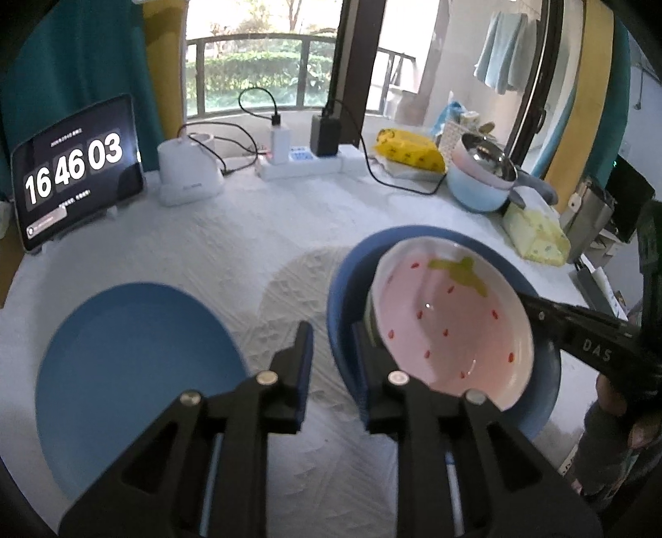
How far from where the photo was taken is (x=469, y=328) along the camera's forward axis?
0.165 meters

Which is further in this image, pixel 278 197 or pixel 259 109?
pixel 259 109

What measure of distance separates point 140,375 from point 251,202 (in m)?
0.249

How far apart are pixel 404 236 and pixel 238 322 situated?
5.89 inches

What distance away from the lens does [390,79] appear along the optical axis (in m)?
1.731

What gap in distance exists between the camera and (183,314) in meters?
0.160

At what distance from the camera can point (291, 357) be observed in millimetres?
92

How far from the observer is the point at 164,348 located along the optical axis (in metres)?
0.156

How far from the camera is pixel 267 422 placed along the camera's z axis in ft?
0.221

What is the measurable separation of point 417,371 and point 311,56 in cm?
208.6

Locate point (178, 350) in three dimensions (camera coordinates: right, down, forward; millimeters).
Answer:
(-111, 62, 157)

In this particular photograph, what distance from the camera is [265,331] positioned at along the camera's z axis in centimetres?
19.8

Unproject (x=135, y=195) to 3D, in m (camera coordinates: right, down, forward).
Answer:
(-0.286, -0.106, 0.285)

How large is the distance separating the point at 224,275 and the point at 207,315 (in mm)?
85

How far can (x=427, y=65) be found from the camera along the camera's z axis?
1519mm

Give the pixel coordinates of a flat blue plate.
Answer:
[132,372]

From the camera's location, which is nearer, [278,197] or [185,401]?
[185,401]

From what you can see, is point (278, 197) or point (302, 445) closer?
point (302, 445)
